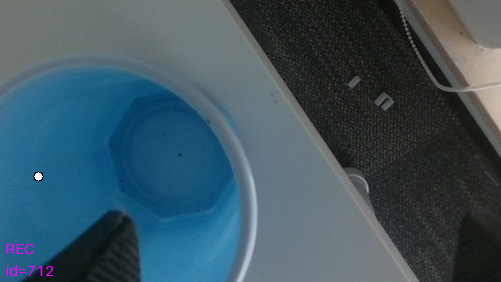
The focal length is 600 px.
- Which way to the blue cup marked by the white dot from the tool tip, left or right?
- Left
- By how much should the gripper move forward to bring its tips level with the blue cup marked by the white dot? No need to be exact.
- 0.06 m
